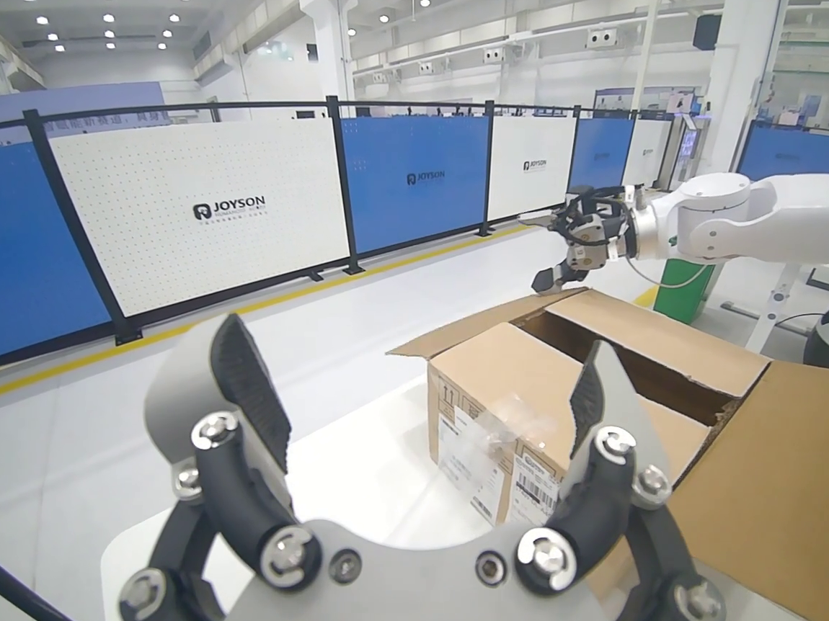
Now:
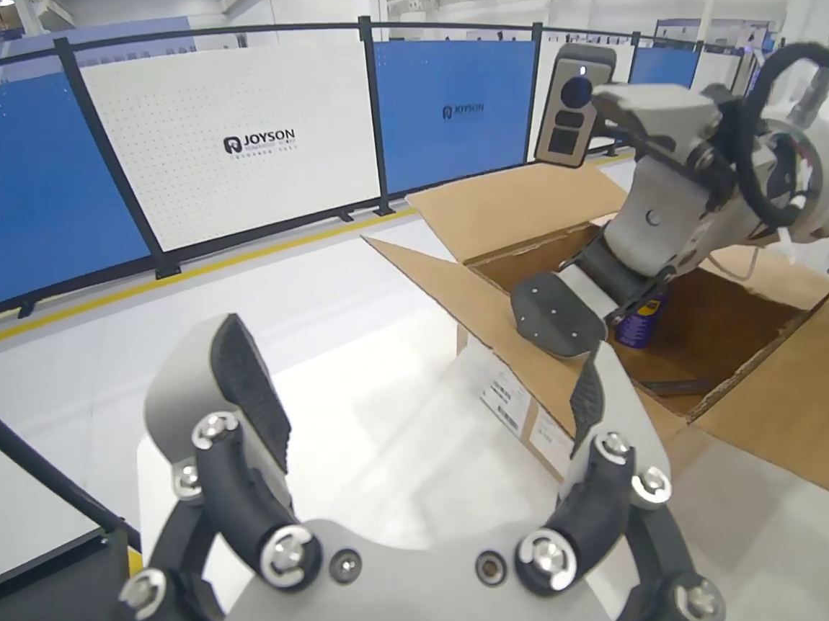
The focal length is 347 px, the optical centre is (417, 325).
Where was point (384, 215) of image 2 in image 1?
[354, 273]
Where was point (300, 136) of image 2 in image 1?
[271, 202]
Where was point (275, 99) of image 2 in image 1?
[246, 169]
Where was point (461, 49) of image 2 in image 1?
[423, 123]
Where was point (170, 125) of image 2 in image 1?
[139, 193]
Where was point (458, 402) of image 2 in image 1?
[433, 489]
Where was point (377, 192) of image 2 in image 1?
[346, 253]
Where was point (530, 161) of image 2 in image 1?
[489, 220]
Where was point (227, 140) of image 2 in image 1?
[197, 207]
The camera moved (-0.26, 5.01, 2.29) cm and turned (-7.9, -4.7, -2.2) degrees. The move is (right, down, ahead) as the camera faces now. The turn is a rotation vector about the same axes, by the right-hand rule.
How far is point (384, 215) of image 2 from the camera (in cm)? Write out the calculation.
Match in image 1: (354, 273)
Lens distortion: small
With the camera's turn undone = (354, 273) rotated by (7.9, 4.7, 2.2) degrees = (385, 222)
Shift in y = 222 - 215 = 7 px, too small to triangulate
Depth by eye ≈ 256.7 cm
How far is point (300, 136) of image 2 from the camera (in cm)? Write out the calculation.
Match in image 1: (271, 202)
Lens distortion: small
With the camera's turn undone = (271, 202) rotated by (7.9, 4.7, 2.2) degrees = (302, 145)
Shift in y = 145 - 136 = 9 px, too small to triangulate
Depth by eye ≈ 207.6 cm
